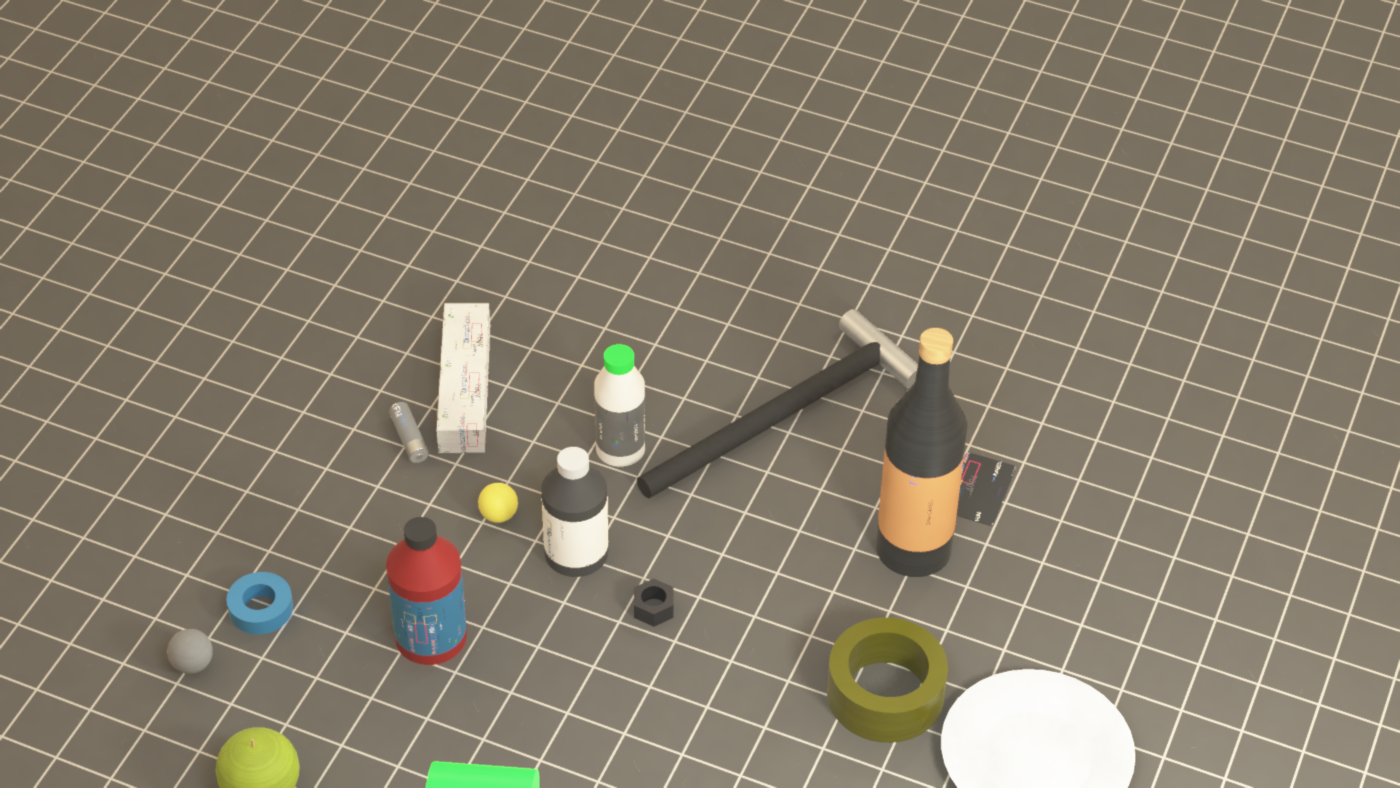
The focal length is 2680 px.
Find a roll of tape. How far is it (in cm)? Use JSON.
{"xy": [882, 710], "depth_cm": 248.9}
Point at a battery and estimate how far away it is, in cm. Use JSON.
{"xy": [409, 432], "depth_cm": 275.2}
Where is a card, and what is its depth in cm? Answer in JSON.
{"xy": [983, 488], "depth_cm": 273.6}
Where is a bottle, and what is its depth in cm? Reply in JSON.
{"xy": [619, 408], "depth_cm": 268.7}
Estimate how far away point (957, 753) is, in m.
2.499
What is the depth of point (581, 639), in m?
2.601
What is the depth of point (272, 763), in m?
2.423
